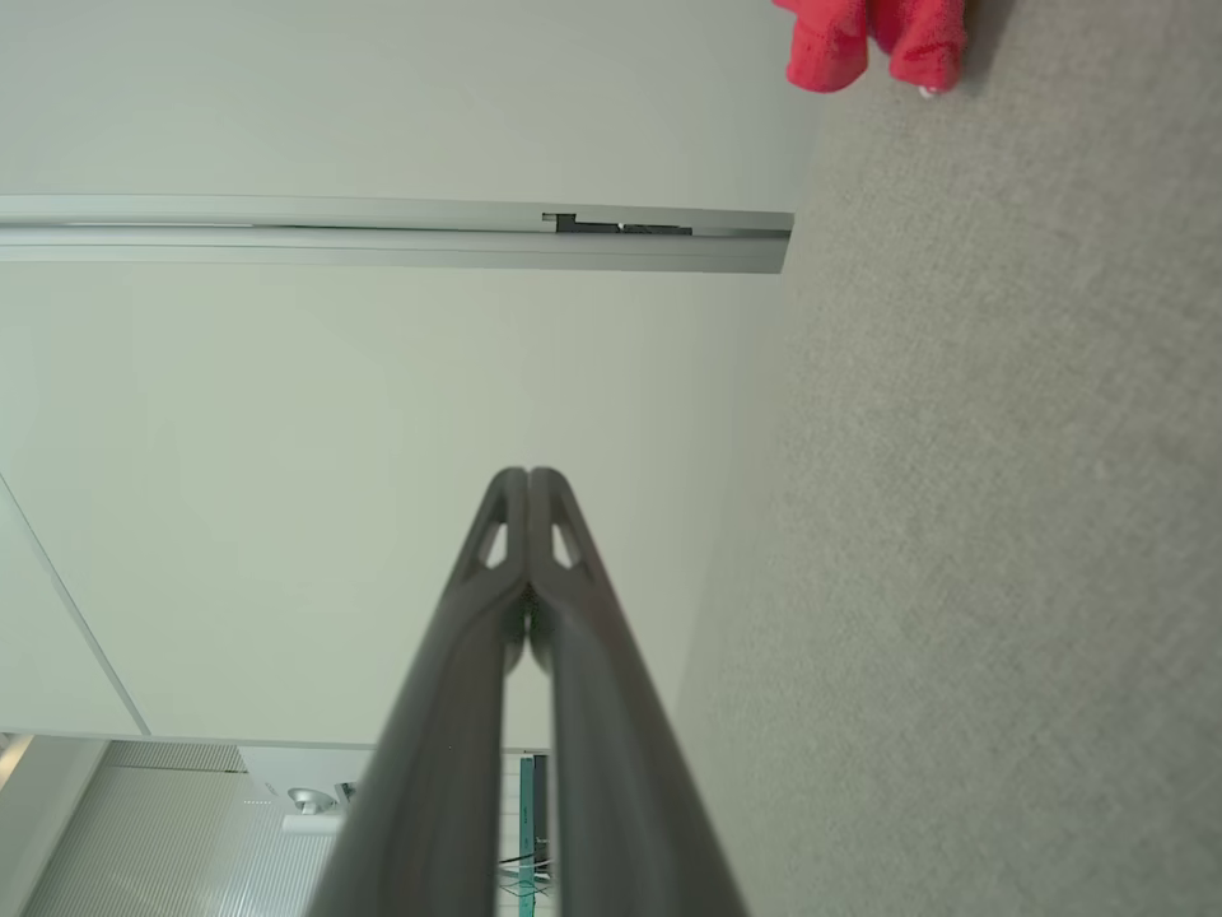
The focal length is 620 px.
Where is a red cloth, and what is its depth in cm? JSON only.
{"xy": [830, 46], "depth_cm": 20.0}
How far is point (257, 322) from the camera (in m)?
0.715
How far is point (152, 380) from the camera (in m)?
0.761
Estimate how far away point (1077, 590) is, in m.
0.153
